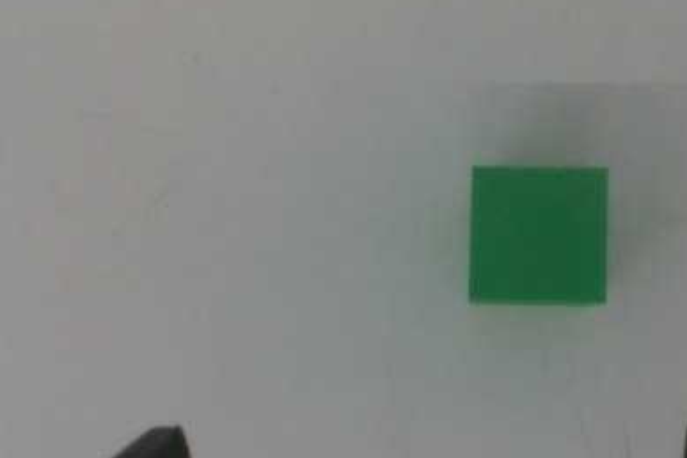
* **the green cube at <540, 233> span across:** 1.9 in
